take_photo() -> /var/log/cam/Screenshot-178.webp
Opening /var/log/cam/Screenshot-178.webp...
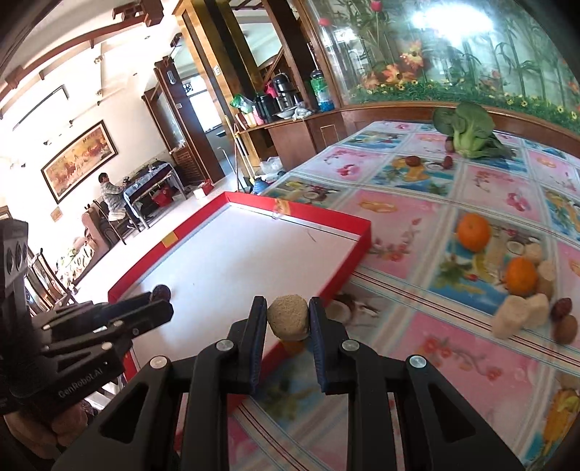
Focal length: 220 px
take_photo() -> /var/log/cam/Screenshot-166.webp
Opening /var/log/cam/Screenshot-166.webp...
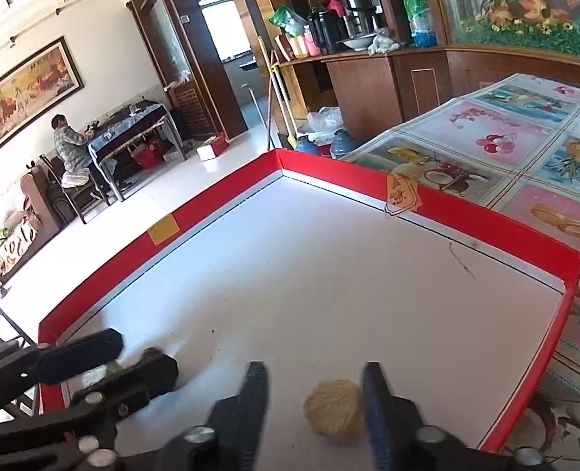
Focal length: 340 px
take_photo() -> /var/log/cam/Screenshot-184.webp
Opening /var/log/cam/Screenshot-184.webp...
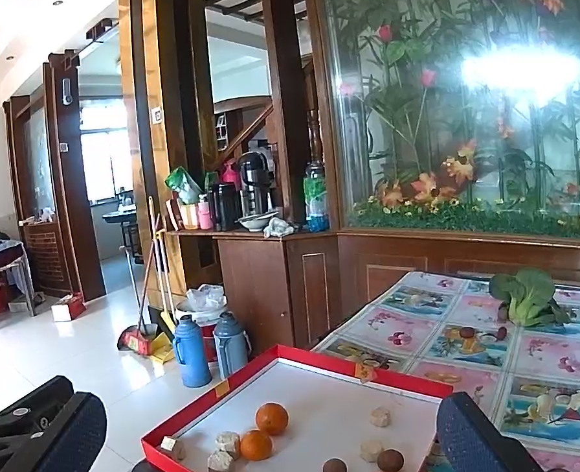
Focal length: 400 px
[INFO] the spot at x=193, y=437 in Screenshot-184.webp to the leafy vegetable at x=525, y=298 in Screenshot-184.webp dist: 58.4cm
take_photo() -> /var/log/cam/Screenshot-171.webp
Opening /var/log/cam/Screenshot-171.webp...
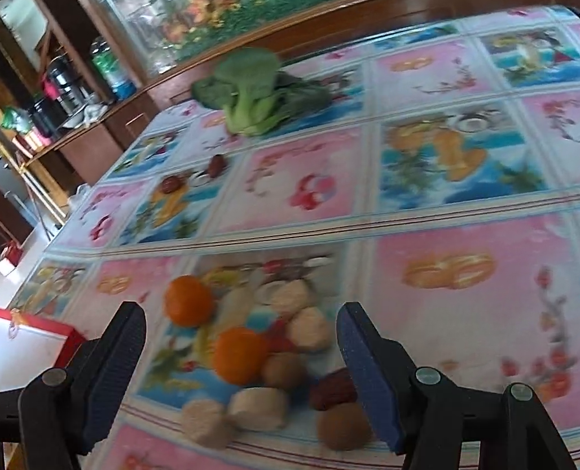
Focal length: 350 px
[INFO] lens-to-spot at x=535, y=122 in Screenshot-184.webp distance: 131.4cm
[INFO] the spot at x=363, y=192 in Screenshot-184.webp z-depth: 178.5cm
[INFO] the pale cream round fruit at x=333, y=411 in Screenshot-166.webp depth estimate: 11.4cm
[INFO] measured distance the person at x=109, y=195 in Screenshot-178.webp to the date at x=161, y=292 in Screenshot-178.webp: 368.1cm
